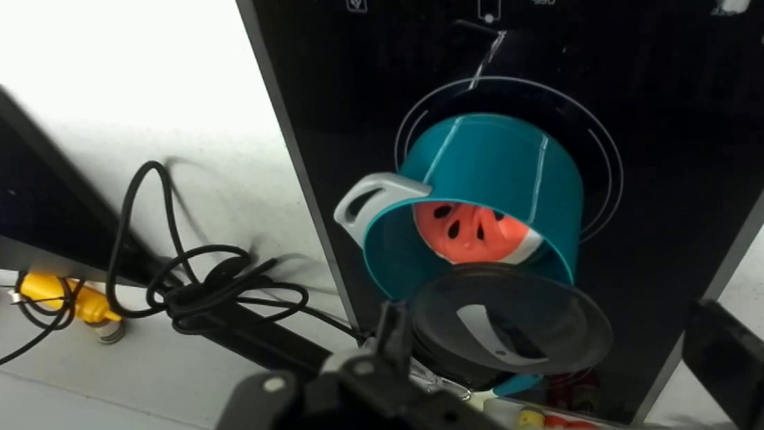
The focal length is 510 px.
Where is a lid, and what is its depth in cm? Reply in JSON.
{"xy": [517, 322], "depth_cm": 28.1}
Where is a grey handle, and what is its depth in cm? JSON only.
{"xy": [391, 188], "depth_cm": 22.8}
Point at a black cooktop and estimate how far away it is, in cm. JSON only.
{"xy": [705, 84], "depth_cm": 24.4}
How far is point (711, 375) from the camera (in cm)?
14.2
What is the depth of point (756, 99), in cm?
24.3
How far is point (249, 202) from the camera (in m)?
0.415
